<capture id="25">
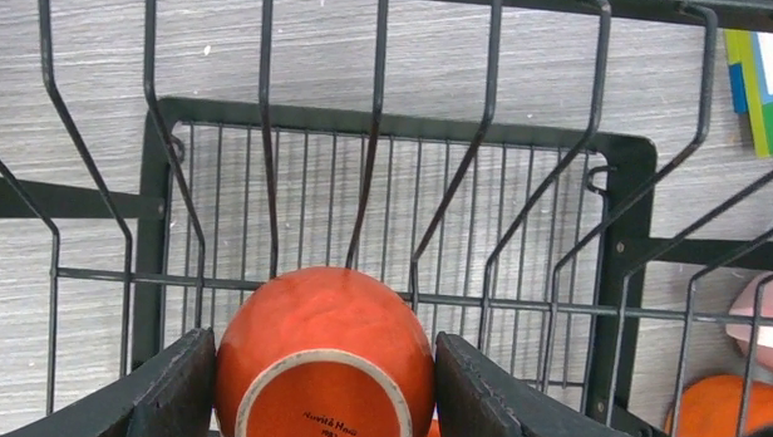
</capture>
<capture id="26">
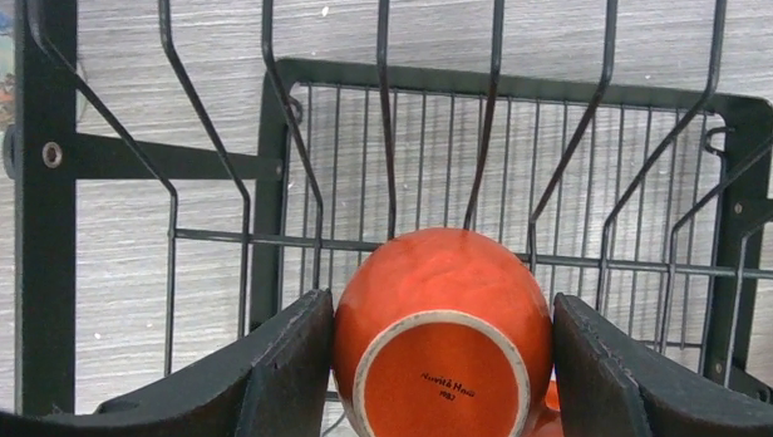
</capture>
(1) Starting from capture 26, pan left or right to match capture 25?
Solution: Right
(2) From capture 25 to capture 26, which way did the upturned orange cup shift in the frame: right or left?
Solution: Right
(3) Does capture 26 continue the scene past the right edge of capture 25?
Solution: No
